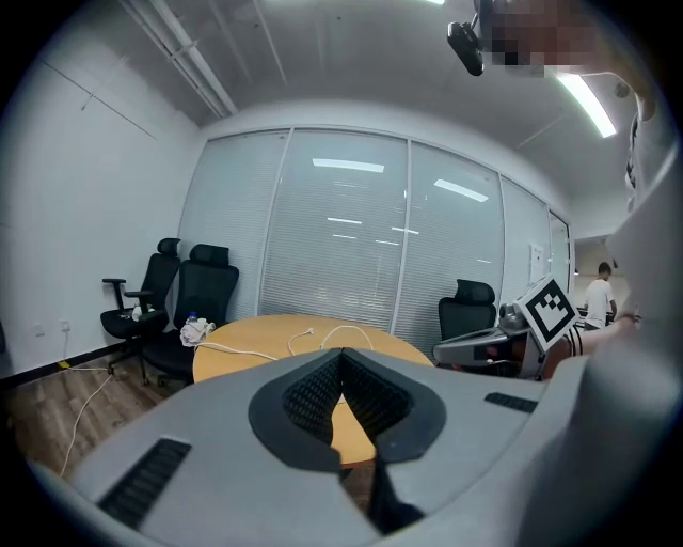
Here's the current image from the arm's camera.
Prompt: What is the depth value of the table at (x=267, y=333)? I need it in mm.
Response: 704 mm

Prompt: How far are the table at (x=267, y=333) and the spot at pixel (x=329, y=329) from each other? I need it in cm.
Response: 35.7 cm

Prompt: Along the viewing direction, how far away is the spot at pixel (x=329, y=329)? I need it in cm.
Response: 91.5 cm

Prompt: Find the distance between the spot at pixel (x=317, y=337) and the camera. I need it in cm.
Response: 77.5 cm

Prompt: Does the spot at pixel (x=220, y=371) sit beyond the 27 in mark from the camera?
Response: No

